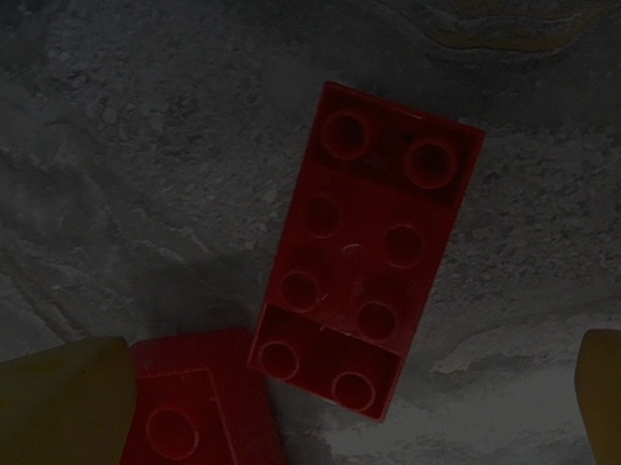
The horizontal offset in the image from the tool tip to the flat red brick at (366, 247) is 2 mm right.
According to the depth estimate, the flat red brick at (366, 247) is 109 mm from the camera.
